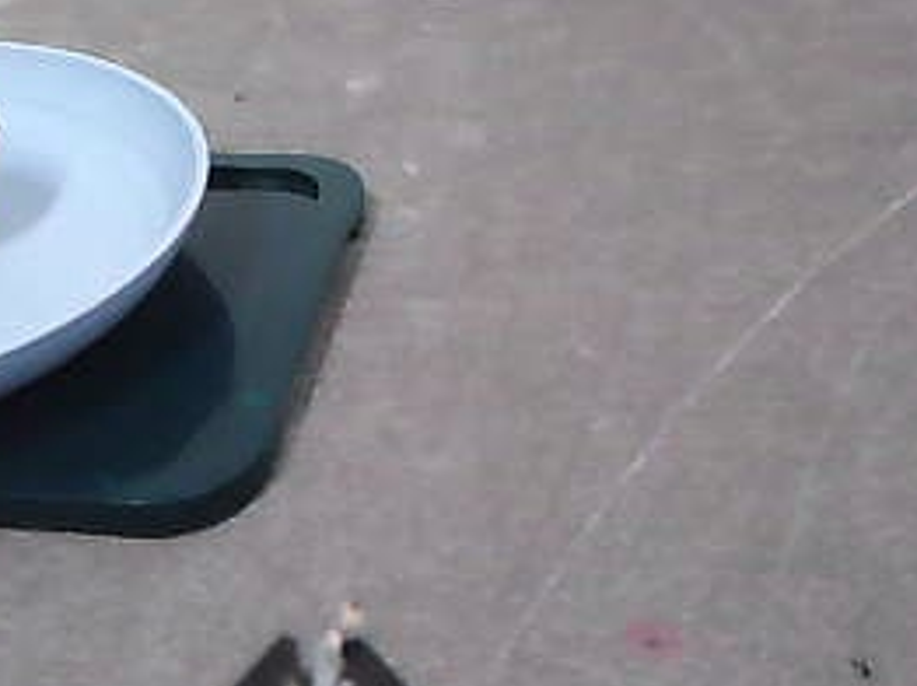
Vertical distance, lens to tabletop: 0.212 m
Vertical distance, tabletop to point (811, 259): 0.000 m
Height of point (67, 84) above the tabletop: 0.028 m
